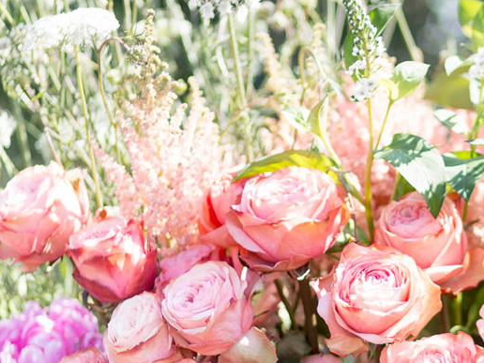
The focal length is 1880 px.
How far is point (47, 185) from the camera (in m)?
1.259
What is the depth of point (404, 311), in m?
1.200
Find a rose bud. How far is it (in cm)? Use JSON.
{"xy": [374, 299], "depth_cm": 119.4}
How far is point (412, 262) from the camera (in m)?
1.218
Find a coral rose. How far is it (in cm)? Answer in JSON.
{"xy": [285, 216], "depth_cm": 119.9}
